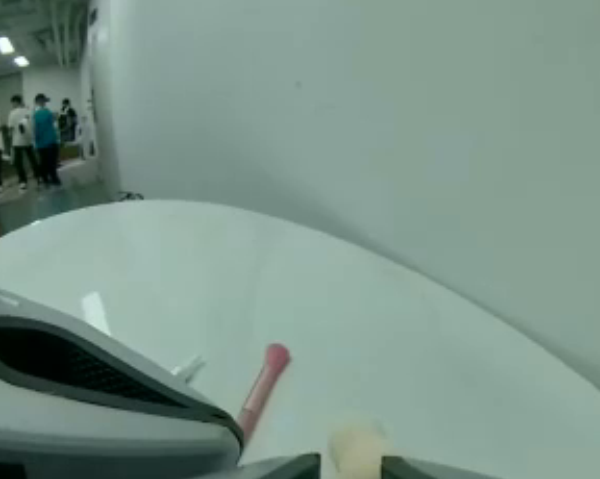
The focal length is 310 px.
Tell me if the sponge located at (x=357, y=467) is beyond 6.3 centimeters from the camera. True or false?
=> true
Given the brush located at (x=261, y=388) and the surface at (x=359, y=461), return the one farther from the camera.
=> brush located at (x=261, y=388)
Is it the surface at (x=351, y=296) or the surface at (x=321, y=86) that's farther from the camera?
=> surface at (x=321, y=86)
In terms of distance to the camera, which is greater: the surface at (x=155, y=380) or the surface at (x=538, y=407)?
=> surface at (x=538, y=407)
